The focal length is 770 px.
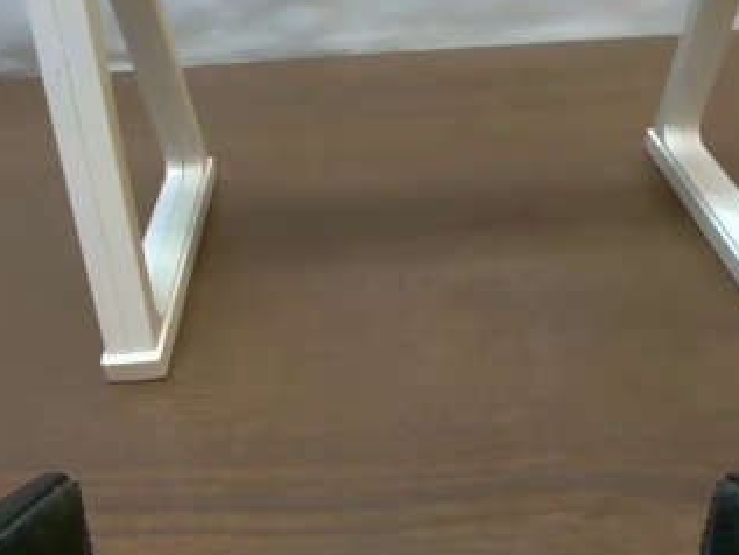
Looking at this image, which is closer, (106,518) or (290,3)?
(106,518)

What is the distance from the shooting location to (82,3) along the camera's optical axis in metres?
0.266

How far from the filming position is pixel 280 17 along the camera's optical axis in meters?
0.582

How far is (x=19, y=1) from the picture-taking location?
0.569m

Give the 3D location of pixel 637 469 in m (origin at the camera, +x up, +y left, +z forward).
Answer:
(-0.069, -0.097, 0.276)

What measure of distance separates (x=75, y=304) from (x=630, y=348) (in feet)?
0.851

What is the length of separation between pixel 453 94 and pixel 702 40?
0.188 metres

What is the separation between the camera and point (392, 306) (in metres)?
0.357

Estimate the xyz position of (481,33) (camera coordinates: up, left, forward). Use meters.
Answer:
(0.192, -0.089, 0.593)

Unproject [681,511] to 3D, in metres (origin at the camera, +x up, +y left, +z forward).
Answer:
(-0.080, -0.107, 0.261)

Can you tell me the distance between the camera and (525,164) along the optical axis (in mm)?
451

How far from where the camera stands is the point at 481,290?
0.362m

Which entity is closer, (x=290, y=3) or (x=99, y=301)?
(x=99, y=301)

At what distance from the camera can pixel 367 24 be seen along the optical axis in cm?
58.6

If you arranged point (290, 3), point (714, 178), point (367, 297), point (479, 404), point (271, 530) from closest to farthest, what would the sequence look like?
1. point (271, 530)
2. point (479, 404)
3. point (367, 297)
4. point (714, 178)
5. point (290, 3)

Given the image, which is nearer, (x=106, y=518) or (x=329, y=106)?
(x=106, y=518)

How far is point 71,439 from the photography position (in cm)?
30.8

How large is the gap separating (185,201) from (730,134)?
0.330m

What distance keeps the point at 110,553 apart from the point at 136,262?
0.110 meters

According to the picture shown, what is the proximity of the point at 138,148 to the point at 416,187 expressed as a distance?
189 millimetres

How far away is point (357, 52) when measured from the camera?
59.9 centimetres

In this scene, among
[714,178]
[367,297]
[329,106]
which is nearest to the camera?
[367,297]

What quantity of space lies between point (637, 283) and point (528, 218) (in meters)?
0.074
